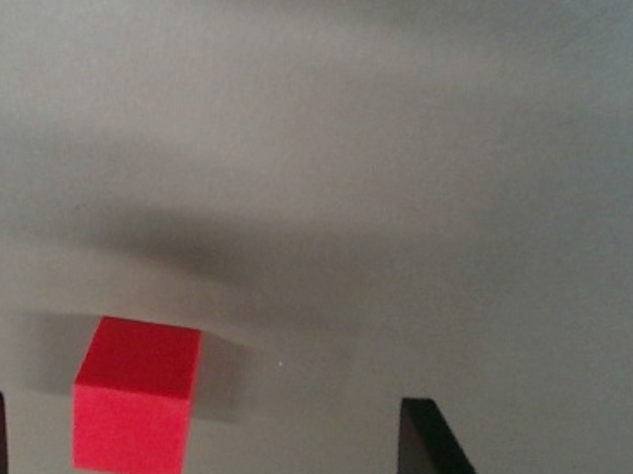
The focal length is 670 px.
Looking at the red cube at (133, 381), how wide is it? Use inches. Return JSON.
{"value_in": 1.3}
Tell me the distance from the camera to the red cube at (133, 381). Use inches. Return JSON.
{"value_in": 7.7}
